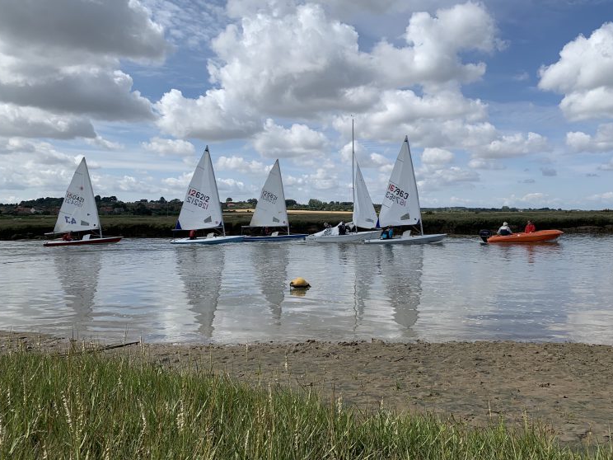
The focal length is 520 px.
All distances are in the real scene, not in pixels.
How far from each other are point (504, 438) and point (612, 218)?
253 ft

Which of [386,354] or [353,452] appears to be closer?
[353,452]

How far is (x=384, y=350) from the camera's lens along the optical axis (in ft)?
35.8

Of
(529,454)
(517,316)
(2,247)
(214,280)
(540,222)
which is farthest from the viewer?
(540,222)

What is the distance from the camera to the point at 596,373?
916 centimetres

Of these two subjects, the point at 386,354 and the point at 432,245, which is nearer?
the point at 386,354

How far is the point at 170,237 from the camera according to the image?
68.5 metres

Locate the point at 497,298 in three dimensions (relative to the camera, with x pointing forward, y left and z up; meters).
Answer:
(18.96, -6.89, -2.49)

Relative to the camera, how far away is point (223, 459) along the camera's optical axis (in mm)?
4412

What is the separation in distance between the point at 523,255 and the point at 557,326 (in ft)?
81.6

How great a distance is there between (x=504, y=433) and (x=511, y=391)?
11.0 feet

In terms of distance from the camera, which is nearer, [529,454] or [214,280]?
[529,454]

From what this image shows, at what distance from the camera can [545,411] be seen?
714 centimetres

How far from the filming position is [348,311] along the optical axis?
1647 centimetres

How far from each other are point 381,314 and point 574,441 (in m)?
9.84

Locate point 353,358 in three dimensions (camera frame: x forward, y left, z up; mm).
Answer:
(10268, -928, -2511)

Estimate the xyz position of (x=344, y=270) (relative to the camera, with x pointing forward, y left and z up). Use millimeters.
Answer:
(28944, -2115, -2254)

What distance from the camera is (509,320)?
14.9 meters

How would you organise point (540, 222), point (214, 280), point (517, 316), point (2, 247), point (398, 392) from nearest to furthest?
point (398, 392)
point (517, 316)
point (214, 280)
point (2, 247)
point (540, 222)

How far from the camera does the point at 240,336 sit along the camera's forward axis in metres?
12.8

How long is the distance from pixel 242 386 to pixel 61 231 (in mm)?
48834

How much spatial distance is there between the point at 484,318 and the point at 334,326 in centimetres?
453

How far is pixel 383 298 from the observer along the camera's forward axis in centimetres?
1901
